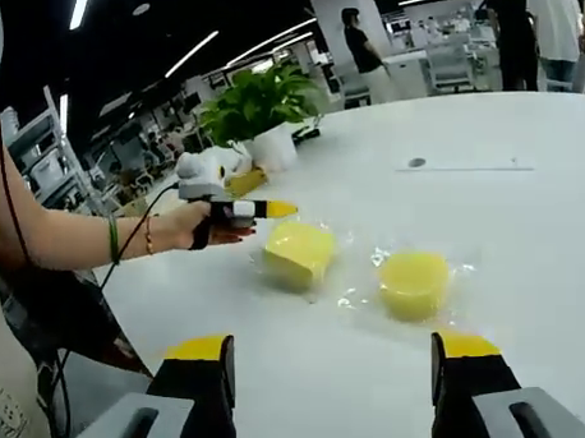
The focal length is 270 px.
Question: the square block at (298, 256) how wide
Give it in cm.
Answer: 9.1 cm or so.

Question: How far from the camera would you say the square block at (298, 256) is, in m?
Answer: Depth: 0.360 m.

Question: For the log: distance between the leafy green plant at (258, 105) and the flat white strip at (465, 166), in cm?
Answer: Roughly 55.5 cm in a straight line.

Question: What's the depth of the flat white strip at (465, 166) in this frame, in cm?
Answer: The depth is 48.5 cm.

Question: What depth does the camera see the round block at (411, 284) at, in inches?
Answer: Maybe 10.8 in.

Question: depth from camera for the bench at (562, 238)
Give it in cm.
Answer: Its depth is about 26.7 cm.

